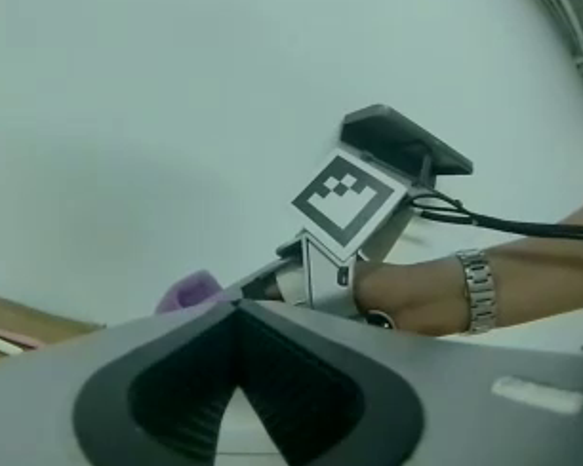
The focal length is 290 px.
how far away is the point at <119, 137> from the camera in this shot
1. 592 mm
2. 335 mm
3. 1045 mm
2
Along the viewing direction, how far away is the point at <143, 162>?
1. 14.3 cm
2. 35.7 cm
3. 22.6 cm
2
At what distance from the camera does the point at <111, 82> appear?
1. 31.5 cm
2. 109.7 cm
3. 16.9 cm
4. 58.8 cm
1
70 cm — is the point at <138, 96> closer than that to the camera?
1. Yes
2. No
1
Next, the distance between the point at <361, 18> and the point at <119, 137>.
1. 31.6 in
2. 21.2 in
2
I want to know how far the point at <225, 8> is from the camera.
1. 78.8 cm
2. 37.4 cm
2
